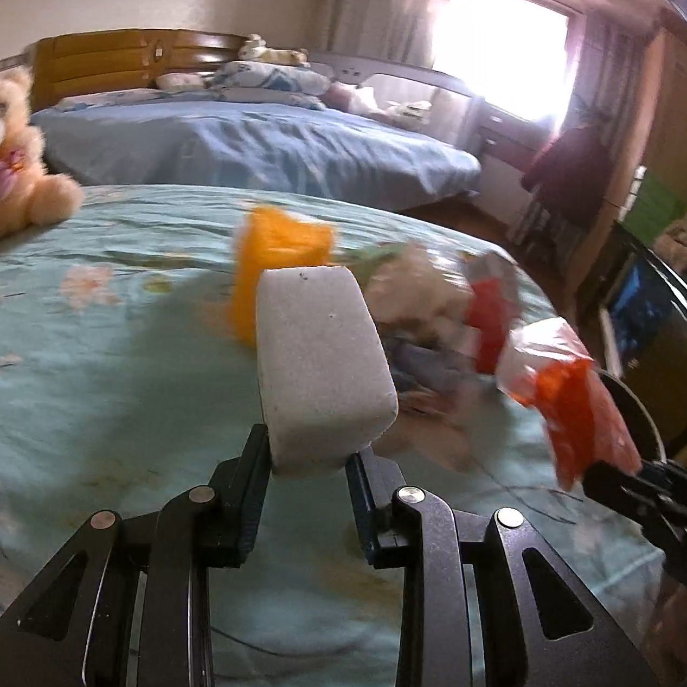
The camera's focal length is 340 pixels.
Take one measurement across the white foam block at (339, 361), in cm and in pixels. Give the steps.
Physical size ≈ 3.1 cm
Opposite edges: (259, 378), (384, 353)
Apparent size = √((384 − 259)² + (378 − 353)²) = 127 px
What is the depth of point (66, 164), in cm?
81.7
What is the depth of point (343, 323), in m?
0.083
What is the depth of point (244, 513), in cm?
7.5
